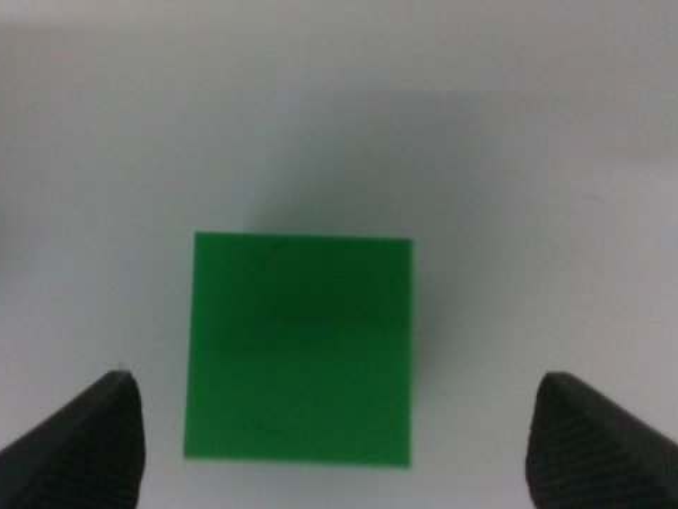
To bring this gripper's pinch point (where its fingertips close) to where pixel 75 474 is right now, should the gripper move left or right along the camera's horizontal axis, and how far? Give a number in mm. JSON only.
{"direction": "left", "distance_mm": 35}

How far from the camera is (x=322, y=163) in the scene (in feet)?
0.63

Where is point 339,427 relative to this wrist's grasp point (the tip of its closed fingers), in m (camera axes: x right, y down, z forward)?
(0.002, 0.006, 0.025)

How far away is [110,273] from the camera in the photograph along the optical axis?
0.611 ft

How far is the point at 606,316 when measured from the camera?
192mm

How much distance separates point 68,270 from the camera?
186 millimetres

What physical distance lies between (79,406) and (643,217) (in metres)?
0.17

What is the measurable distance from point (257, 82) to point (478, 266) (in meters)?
0.09

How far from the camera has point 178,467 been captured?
18.2cm

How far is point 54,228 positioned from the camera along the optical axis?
0.613ft

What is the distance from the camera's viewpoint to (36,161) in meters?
0.19

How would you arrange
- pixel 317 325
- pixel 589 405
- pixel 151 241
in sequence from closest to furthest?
pixel 589 405 → pixel 317 325 → pixel 151 241

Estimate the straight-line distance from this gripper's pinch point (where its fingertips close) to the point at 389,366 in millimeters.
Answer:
33

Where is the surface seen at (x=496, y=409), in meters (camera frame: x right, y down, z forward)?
(0.045, 0.044, 0.187)

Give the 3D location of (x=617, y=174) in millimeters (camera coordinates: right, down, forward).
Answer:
(82, -24, 197)

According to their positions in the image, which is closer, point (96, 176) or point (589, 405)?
point (589, 405)

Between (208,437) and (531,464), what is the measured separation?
0.220 feet

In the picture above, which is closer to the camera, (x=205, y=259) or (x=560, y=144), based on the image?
(x=205, y=259)

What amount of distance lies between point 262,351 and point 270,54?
9.9 centimetres

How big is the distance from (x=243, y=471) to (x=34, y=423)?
0.06 m

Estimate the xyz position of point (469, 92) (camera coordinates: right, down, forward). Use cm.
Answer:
(3.9, -4.9, 19.7)

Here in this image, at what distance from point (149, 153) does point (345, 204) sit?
0.202ft

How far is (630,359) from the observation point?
0.626 feet

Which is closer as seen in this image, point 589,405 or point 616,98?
point 589,405

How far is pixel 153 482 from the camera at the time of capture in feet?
0.59

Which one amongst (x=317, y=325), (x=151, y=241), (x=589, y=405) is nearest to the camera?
(x=589, y=405)

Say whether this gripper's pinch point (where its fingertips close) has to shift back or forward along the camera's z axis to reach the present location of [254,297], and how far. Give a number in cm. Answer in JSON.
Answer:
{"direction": "forward", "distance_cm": 2.5}
